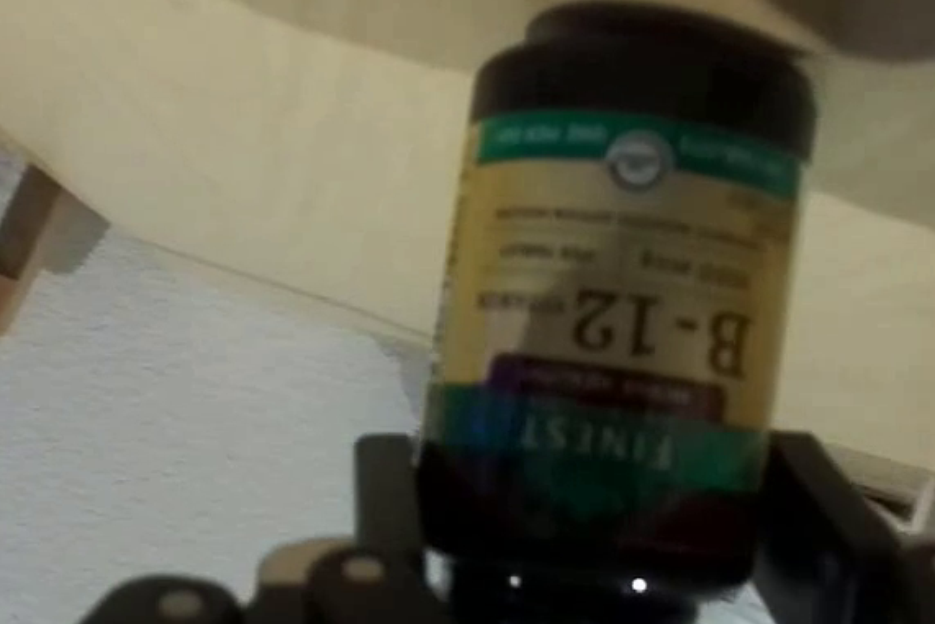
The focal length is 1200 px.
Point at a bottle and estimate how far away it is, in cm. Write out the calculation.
Location: (639, 112)
Edge pixels: (437, 331), (772, 380)
Size in pixels = √((772 - 437)² + (380 - 331)²) = 339 px
Actual size ≈ 4.3 cm
Depth = focal length · actual size / size in pixels = 1200 · 4.3 / 339 = 15.2 cm
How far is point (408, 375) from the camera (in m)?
0.912
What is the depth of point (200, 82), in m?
0.268
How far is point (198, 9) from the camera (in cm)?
21.5
